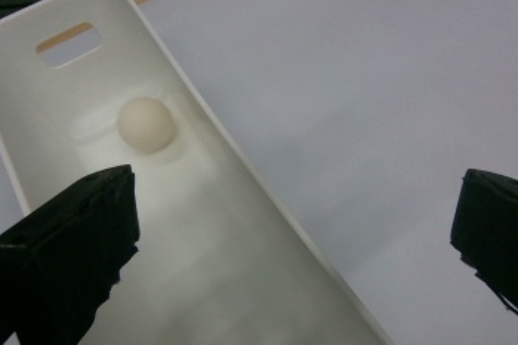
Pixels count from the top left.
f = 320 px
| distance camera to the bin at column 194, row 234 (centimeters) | 22.6 |
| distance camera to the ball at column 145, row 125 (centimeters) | 23.6 |
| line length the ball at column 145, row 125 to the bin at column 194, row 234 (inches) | 3.5 |
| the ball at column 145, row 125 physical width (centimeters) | 4.2 |
